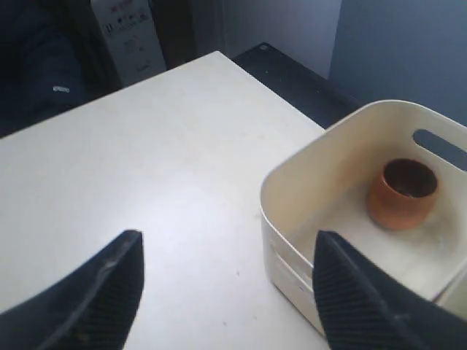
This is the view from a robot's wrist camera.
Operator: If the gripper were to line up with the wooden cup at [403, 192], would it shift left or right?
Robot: Right
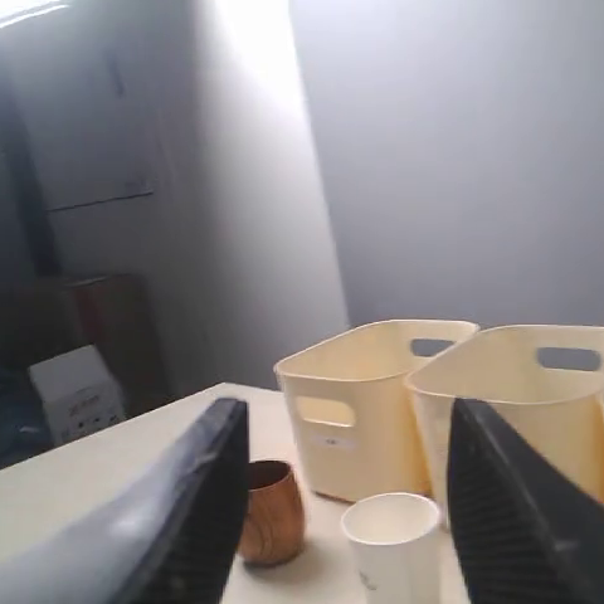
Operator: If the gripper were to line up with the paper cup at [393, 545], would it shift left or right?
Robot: Right
